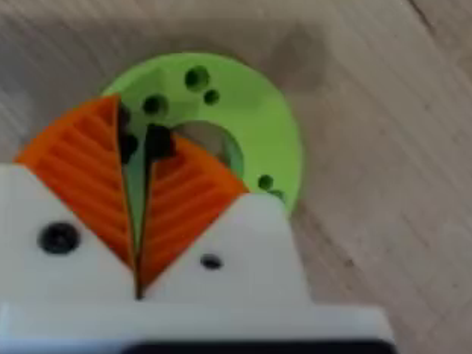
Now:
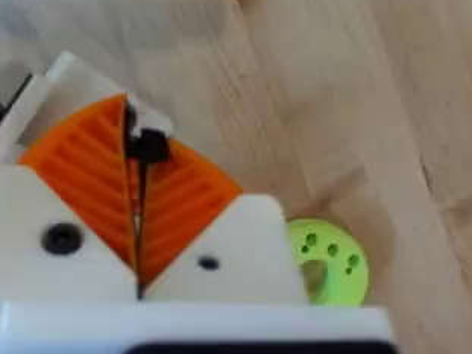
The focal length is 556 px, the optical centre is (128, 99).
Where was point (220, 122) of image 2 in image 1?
[6, 13]
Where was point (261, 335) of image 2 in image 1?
on the gripper
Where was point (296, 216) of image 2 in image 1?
[207, 144]
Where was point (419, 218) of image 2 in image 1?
[426, 84]
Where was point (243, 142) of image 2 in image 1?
[62, 38]
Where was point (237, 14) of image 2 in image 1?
out of view
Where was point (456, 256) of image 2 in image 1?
out of view
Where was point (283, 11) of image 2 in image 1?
out of view
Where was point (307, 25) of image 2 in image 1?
out of view
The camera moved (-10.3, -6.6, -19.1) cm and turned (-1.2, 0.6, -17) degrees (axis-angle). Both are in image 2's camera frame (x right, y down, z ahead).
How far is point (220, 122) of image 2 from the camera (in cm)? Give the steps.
Match in image 1: (6, 13)
Lens distortion: small
With the camera's turn undone = (6, 13) rotated by (1.2, -0.6, 17) degrees = (32, -32)
Disparity in x = 32 - 220 = -188 px
Pixels from centre = 32 - 128 = -96 px
Depth = (focal length × move right - pixels from centre × move ahead) / disparity = (556 × (-10.3) - (-96) × (-19.1)) / (-188) = (-5726.8 - 1833.6) / (-188) = -7560.4 / (-188) = 40.2 cm
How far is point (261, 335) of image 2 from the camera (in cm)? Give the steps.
Match in image 1: it moves with the camera, so can't triangulate
Estimated depth ≈ 10.6 cm
